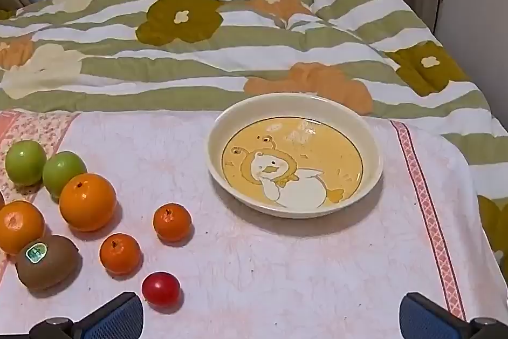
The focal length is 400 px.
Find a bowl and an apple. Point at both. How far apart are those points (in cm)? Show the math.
Bowl: pixel (293, 155), depth ≈ 47.0 cm
Apple: pixel (26, 157), depth ≈ 40.9 cm
Difference in the image plane ≈ 31.3 cm
Depth difference = 47.0 − 40.9 = 6.1 cm
Total distance = √(difference in the image plane² + depth difference²) = √(31.3² + 6.1²) = 31.9 cm
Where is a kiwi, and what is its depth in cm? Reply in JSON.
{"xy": [47, 259], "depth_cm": 32.9}
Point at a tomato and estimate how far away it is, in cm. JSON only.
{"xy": [161, 289], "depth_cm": 33.2}
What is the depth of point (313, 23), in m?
1.023
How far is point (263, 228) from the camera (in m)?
0.405
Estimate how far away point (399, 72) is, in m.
0.947
